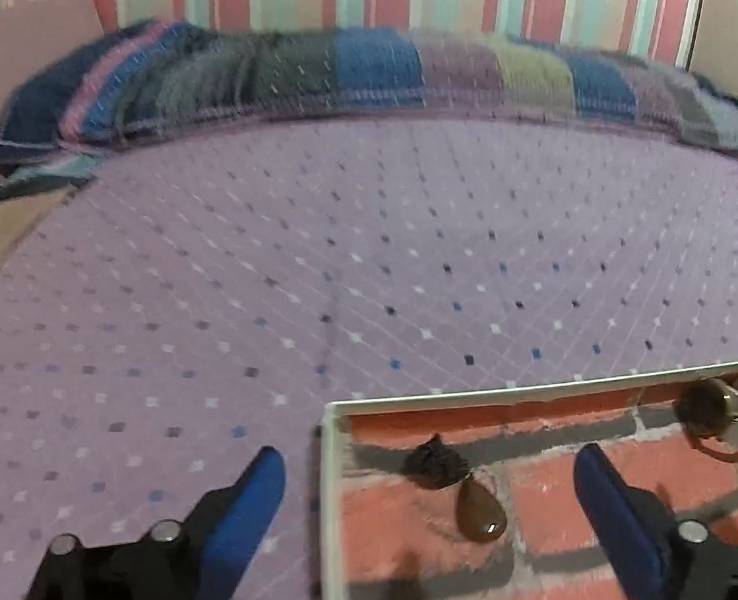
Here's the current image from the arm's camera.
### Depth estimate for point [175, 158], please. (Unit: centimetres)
approx. 64.2cm

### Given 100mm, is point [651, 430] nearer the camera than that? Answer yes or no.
no

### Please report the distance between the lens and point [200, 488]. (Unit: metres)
approx. 0.219m

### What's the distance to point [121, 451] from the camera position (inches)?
approx. 9.3in

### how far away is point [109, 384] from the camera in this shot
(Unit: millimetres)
approx. 281mm

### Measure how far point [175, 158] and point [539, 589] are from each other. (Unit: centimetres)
approx. 77.0cm

